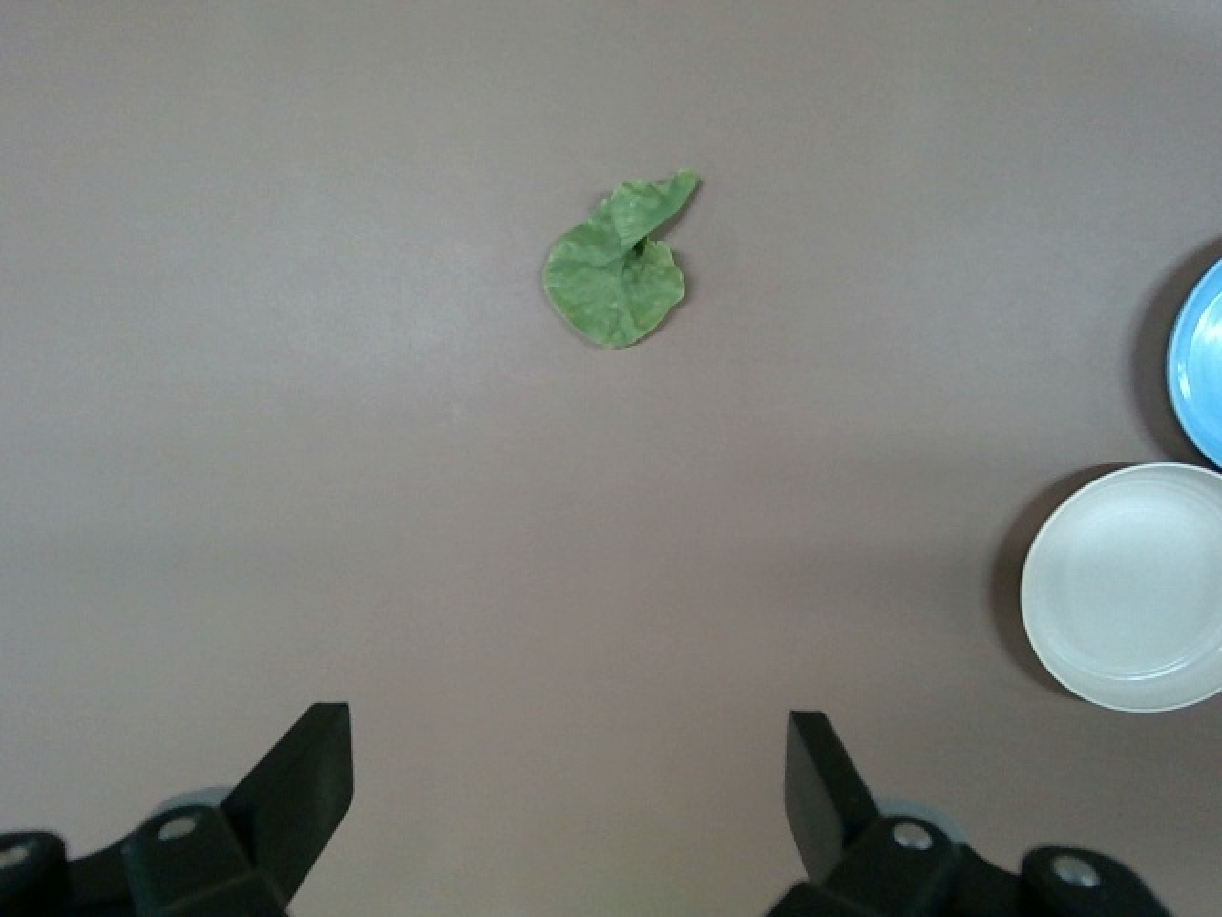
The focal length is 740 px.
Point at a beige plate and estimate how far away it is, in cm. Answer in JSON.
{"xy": [1129, 589], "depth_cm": 58.0}
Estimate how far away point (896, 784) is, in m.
0.621
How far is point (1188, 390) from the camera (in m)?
0.553
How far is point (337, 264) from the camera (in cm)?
58.9
